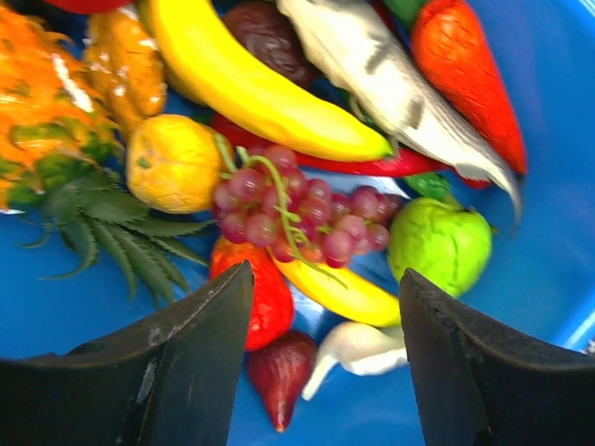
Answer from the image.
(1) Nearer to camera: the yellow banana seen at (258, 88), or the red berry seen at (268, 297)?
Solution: The yellow banana
